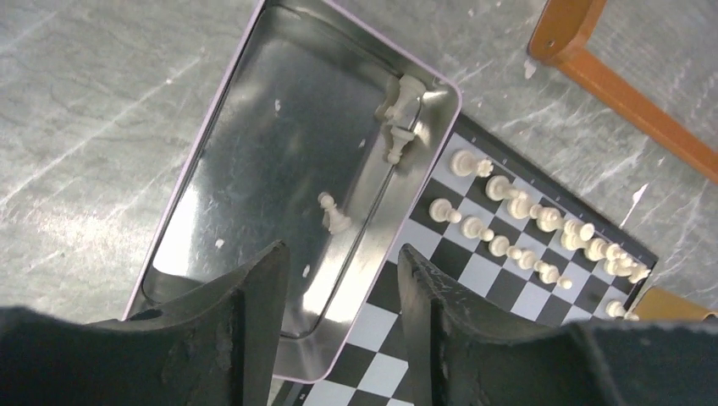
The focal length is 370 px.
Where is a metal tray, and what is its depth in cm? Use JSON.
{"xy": [292, 143], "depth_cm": 22.3}
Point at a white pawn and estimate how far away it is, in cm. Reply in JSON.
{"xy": [442, 213], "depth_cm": 24.6}
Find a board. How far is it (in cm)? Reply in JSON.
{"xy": [367, 380], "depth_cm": 26.7}
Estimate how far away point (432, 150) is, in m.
0.208
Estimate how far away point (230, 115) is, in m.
0.208
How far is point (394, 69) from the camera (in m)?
0.228
